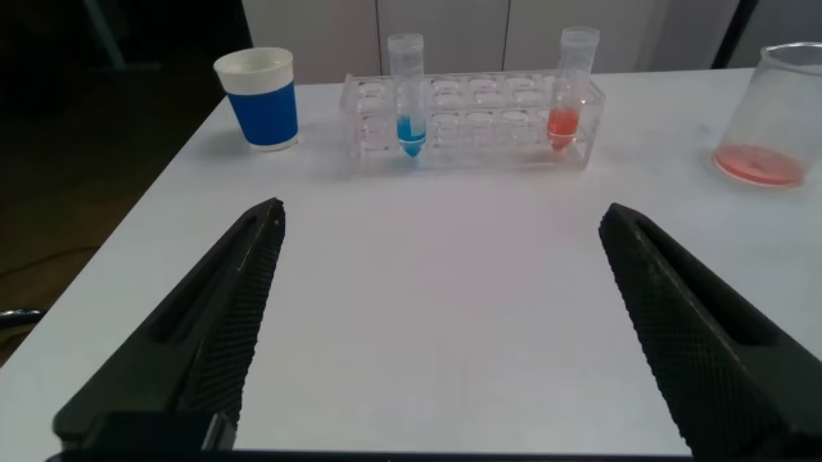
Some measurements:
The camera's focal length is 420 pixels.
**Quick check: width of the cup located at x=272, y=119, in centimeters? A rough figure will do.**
6 centimeters

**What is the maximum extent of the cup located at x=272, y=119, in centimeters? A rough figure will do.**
11 centimeters

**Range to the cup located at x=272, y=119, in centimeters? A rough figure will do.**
44 centimeters

